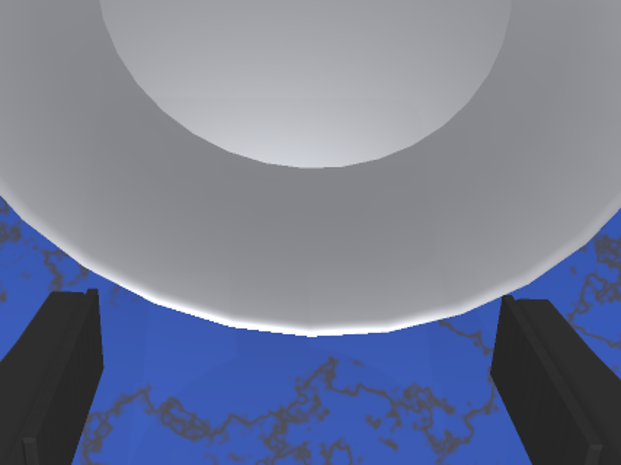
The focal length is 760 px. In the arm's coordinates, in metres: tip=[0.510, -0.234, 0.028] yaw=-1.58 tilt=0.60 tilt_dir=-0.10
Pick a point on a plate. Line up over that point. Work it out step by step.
Plate: pixel (310, 109)
Spot straight below the gripper: (270, 341)
Error right in the picture ≈ 0.009 m
Error up in the picture ≈ 0.057 m
Picture right, in the arm's axes = (cos(yaw), sin(yaw)) = (cos(-1.58), sin(-1.58)) = (-0.009, -1.000)
Picture up, in the arm's axes = (-sin(yaw), cos(yaw)) = (1.000, -0.009)
Move = error right × picture right + error up × picture up = 0.009 × (-0.009, -1.000) + 0.057 × (1.000, -0.009) = (0.057, -0.010) m
Target = tip + move = (0.510, -0.234) + (0.057, -0.010) = (0.567, -0.244) m
Distance to move = √(0.057² + (-0.010)²) = 0.058 m
Lined up to begin with (within 0.02 m)? 0.058 ≥ 0.02, so no
